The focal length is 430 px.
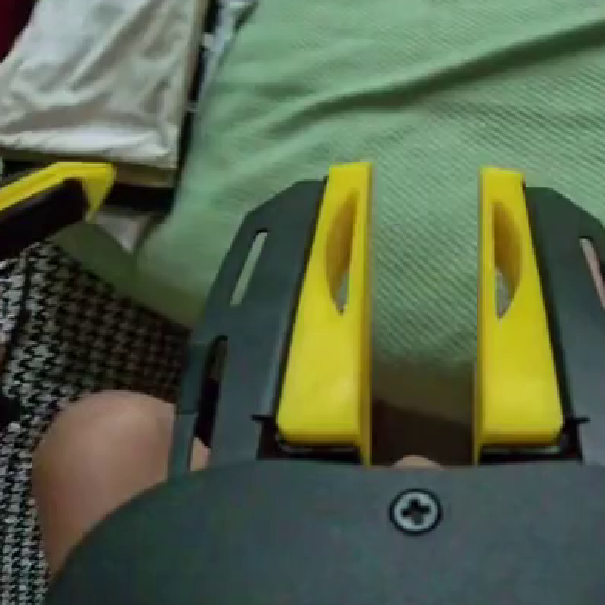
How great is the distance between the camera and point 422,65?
33.9 centimetres

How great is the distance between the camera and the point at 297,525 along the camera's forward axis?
55 millimetres

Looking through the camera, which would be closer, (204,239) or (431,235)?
(431,235)

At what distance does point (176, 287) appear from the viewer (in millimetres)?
481

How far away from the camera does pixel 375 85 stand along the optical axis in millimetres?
363

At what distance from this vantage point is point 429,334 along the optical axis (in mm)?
307

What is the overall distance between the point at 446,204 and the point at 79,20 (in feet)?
1.542

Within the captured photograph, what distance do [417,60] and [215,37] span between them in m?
0.261

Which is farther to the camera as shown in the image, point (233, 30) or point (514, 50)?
point (233, 30)

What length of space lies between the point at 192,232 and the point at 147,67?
18.8 centimetres

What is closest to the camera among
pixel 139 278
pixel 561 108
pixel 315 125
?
pixel 561 108

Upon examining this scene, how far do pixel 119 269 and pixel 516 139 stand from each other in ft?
1.593

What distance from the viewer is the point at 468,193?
304 millimetres

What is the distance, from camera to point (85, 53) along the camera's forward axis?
1.388 feet

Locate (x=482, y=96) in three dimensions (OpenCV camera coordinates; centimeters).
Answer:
(14.6, -17.0, 30.7)

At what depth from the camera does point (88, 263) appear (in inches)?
24.00

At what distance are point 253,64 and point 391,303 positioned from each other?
32.1cm

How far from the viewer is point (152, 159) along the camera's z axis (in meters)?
0.447

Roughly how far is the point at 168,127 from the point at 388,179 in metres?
0.260

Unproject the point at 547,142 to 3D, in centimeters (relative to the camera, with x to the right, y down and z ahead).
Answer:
(18.6, -11.8, 27.6)

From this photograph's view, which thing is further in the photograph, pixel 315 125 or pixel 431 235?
pixel 315 125

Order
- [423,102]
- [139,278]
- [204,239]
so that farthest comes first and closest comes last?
[139,278], [204,239], [423,102]

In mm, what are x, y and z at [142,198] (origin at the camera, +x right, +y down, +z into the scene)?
(-186, -107, 479)
